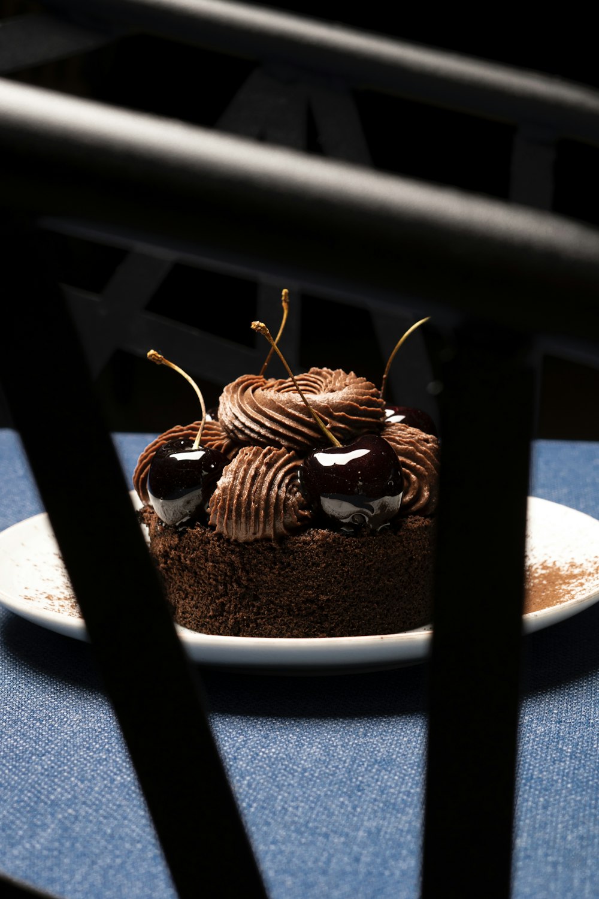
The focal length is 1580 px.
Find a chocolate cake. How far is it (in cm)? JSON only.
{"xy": [290, 530], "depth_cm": 40.6}
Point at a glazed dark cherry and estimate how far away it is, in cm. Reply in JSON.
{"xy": [354, 483], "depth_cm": 38.9}
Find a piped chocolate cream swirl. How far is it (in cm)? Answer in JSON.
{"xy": [292, 417], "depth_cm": 43.3}
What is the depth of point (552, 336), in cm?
21.9
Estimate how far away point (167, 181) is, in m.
0.222
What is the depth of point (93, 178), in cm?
22.4
